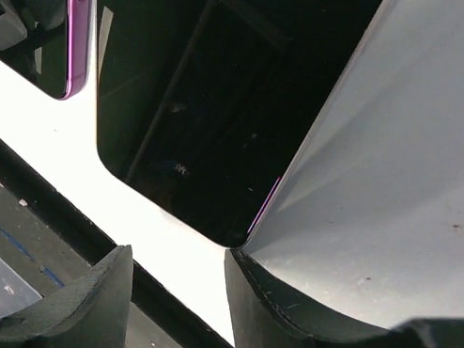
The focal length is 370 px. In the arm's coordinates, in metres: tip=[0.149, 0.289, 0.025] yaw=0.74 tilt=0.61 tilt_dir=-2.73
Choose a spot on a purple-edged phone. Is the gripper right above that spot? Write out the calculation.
Purple-edged phone: pixel (32, 23)
Going straight down, the gripper lands at: (194, 233)
Gap right in the picture ~ -0.060 m
Gap up in the picture ~ 0.078 m
Picture right, in the arm's axes = (cos(yaw), sin(yaw)) = (cos(0.74), sin(0.74)) = (0.738, 0.674)
Picture up, in the arm's axes = (-sin(yaw), cos(yaw)) = (-0.674, 0.738)
Move = gap right * picture right + gap up * picture up = -0.060 * (0.738, 0.674) + 0.078 * (-0.674, 0.738) = (-0.097, 0.017) m
Target = tip + move = (0.149, 0.289) + (-0.097, 0.017) = (0.052, 0.306) m
Distance to move = sqrt((-0.097)**2 + 0.017**2) = 0.098 m
Lined up (within 0.02 m)? 0.098 >= 0.02, so no
